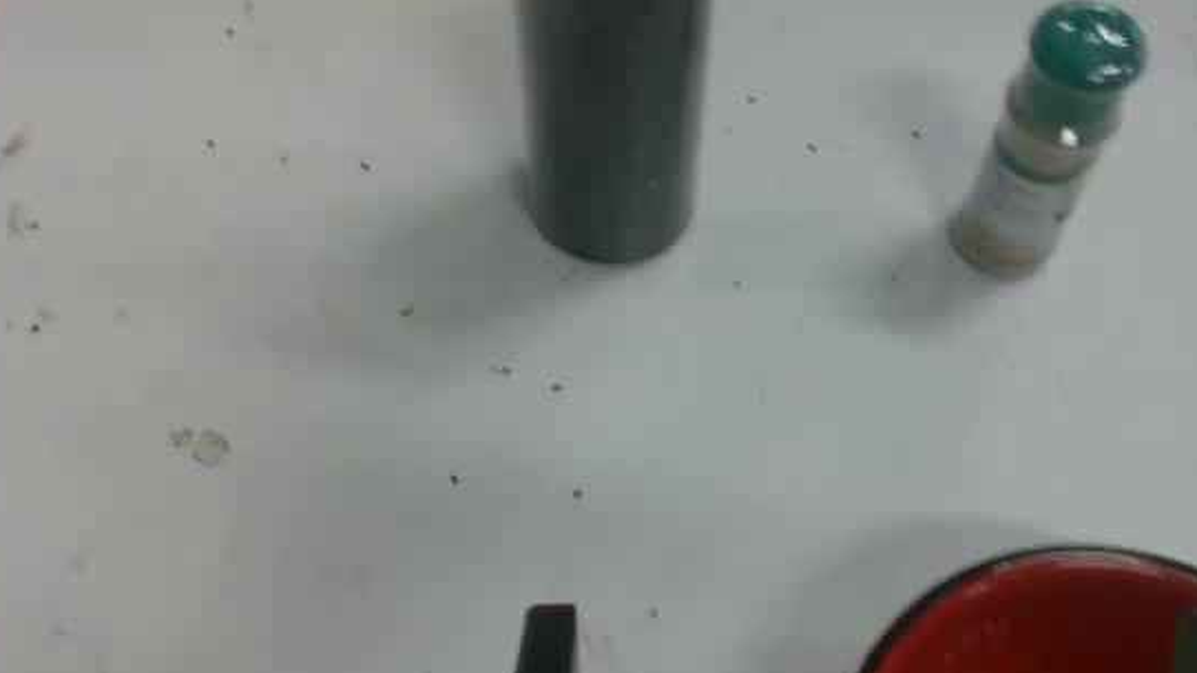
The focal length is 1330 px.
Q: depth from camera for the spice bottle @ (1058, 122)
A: 43.3 centimeters
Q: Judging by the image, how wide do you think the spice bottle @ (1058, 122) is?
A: 3.4 centimeters
